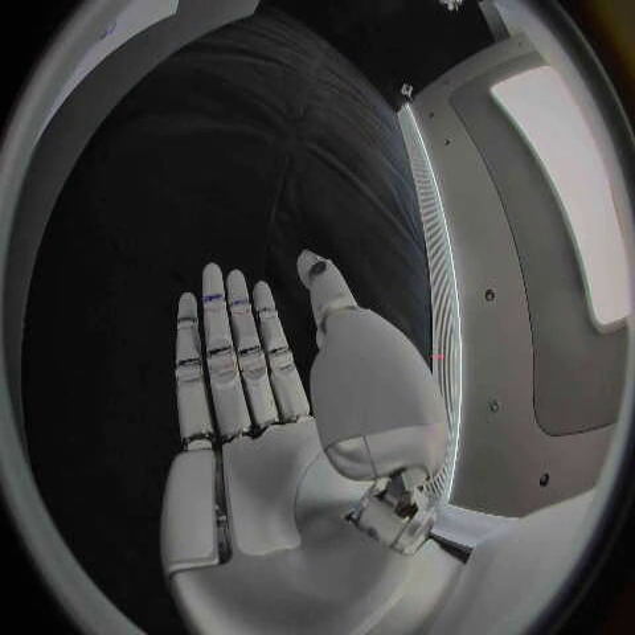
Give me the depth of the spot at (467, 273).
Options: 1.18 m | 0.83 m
1.18 m
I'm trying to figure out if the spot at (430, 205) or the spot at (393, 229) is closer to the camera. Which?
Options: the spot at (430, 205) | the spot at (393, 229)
the spot at (393, 229)
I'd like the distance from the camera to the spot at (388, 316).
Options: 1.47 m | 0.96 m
0.96 m
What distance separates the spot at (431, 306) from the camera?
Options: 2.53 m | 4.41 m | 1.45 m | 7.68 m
1.45 m
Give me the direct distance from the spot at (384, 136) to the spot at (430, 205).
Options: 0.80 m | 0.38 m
0.80 m
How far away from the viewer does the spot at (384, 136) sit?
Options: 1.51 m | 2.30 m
1.51 m
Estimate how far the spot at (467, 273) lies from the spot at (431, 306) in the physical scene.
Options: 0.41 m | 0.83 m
0.41 m
